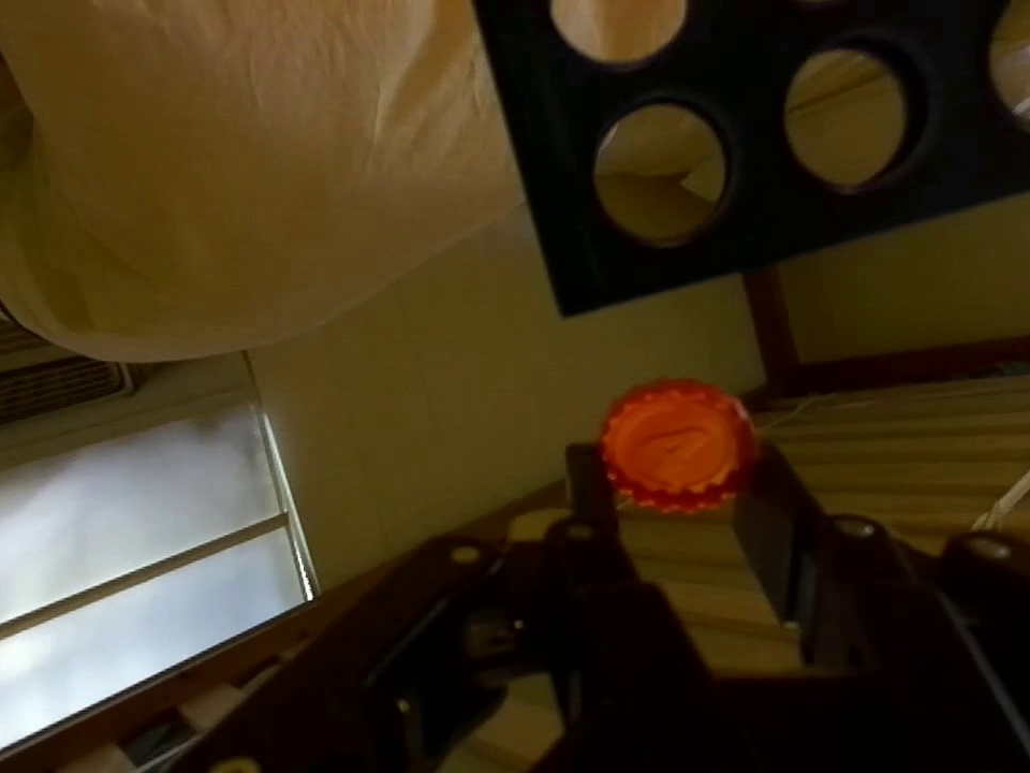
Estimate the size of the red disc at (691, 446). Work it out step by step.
Real size ≈ 3.1 cm
Endpoints: (601, 446), (755, 446)
Size in pixels = 755 − 601 = 154 px
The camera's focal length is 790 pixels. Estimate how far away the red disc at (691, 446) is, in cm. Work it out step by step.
Distance from the camera = focal length × real size ÷ size in pixels = 790 × 3.1 ÷ 154 = 15.9 cm
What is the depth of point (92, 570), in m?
1.114
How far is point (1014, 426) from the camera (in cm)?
127.4
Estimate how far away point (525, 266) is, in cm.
163.3
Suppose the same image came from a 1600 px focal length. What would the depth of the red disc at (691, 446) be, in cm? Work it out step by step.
Distance from the camera = focal length × real size ÷ size in pixels = 1600 × 3.1 ÷ 154 = 32.2 cm
